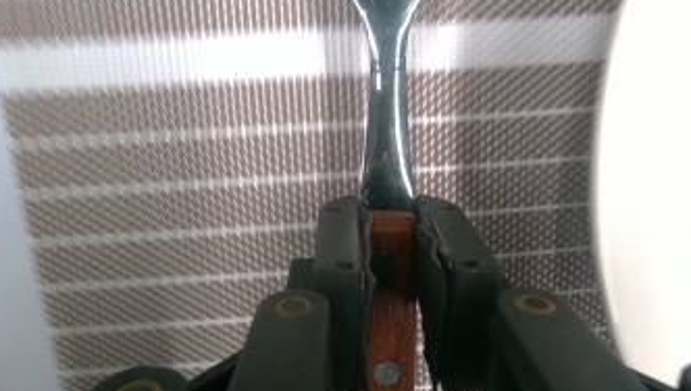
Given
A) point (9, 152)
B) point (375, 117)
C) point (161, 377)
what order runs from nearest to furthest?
point (161, 377) < point (375, 117) < point (9, 152)

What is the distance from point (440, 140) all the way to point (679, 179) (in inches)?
2.75

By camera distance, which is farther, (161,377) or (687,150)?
(687,150)

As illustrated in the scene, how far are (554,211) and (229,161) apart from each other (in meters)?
0.090

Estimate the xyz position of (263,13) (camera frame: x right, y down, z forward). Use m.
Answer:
(-0.020, -0.044, 0.111)

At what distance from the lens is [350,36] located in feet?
0.340

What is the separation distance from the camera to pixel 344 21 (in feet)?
0.349

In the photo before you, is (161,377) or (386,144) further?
(386,144)

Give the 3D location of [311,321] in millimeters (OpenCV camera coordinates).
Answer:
(-5, 19, 66)

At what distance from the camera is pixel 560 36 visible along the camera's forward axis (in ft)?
0.378

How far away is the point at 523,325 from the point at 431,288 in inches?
0.78

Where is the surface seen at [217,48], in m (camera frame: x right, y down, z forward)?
(-0.031, -0.036, 0.112)

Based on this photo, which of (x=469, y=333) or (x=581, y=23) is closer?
(x=469, y=333)

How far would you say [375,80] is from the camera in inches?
3.64

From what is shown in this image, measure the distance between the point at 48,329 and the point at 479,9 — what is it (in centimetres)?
14.5

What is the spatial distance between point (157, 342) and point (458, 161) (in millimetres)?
100

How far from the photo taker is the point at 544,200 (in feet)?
0.410

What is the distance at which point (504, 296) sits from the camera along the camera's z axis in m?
0.072

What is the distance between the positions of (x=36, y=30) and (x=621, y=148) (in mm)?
152

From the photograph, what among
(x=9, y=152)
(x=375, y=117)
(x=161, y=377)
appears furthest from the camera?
(x=9, y=152)

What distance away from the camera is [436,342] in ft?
0.257

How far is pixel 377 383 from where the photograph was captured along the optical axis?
0.093 meters

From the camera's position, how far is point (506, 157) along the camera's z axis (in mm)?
121
